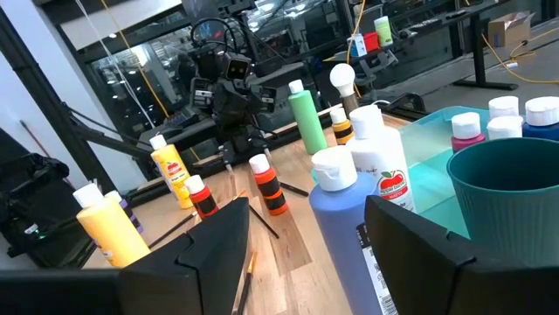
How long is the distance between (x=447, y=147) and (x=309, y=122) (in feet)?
0.892

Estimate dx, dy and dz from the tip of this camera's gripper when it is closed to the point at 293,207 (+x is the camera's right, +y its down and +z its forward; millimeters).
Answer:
(5, 63, 360)

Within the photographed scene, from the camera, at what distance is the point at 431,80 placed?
3.438 meters

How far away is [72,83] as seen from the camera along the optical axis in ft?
9.445

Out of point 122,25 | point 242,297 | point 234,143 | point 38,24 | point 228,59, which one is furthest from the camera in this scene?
point 122,25

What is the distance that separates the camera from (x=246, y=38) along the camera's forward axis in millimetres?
1509

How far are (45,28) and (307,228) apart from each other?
3574mm

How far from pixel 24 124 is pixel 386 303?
12.324 feet

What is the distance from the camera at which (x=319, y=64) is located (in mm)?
3472

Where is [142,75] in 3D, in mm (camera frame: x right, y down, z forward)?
(-1692, -988, 3353)

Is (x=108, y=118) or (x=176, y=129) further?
(x=108, y=118)

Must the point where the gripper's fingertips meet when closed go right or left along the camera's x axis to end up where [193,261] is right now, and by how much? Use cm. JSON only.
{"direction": "left", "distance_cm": 3.0}

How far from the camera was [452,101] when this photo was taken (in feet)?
9.006

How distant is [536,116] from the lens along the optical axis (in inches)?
11.22

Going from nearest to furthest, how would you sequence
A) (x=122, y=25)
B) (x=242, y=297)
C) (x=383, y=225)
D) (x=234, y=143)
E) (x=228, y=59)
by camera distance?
(x=383, y=225) → (x=242, y=297) → (x=228, y=59) → (x=234, y=143) → (x=122, y=25)

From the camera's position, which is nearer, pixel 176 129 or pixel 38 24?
pixel 176 129

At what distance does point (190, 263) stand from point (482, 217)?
228 mm

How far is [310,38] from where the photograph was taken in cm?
353.7

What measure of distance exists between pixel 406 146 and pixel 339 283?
24.8cm

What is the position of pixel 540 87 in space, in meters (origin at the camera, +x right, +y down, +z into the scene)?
(2.141, -0.598, 2.344)

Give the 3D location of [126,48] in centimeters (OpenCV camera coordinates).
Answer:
(-183.5, -127.3, 324.6)

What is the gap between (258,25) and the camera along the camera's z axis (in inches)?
134.03

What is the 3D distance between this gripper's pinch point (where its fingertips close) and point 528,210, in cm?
17.1

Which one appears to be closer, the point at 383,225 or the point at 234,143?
the point at 383,225

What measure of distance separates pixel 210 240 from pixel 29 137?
3771 millimetres

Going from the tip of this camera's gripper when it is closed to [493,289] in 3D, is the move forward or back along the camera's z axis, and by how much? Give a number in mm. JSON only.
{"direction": "back", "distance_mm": 60}

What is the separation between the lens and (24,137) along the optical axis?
2796mm
